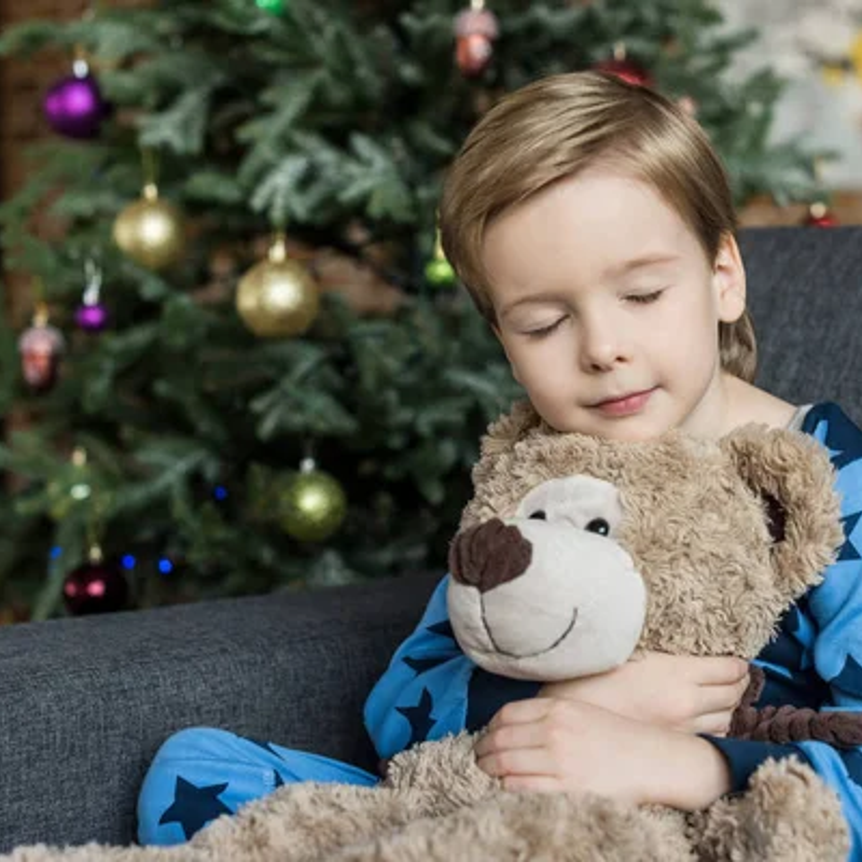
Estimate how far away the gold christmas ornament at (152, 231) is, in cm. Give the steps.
Edge pixels: (173, 207), (128, 257)
True span ≈ 10.4 cm
Span in pixels = sqrt((173 - 128)^2 + (257 - 207)^2) = 67 px
Focal length ≈ 1460 px
Distance from the camera = focal length * true span / span in pixels = 1460 * 10.4 / 67 = 226.6 cm
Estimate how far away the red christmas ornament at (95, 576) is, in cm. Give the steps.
Edge pixels: (94, 544), (94, 614)
True span ≈ 10.5 cm
Span in pixels = 614 - 544 = 70 px
Distance from the camera = focal length * true span / span in pixels = 1460 * 10.5 / 70 = 219.0 cm
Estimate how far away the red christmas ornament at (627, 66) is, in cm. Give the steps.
Edge pixels: (610, 54), (650, 82)
True span ≈ 7.4 cm
Span in pixels = sqrt((650 - 610)^2 + (82 - 54)^2) = 49 px
Distance from the camera = focal length * true span / span in pixels = 1460 * 7.4 / 49 = 220.5 cm
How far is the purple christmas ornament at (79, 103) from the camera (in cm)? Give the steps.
Edge pixels: (77, 56), (77, 139)
True span ≈ 13.4 cm
Span in pixels = 139 - 56 = 83 px
Distance from the camera = focal length * true span / span in pixels = 1460 * 13.4 / 83 = 235.7 cm
